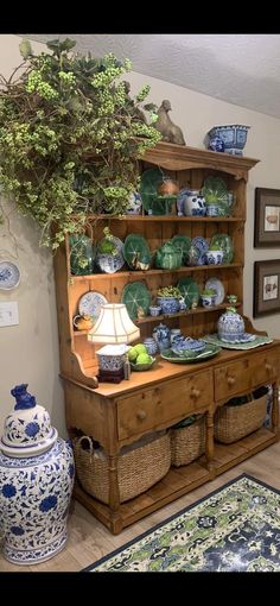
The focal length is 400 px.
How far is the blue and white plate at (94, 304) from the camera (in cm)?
218.8
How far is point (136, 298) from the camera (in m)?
2.389
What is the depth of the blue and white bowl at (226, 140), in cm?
260.3
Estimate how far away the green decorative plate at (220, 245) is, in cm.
280.3
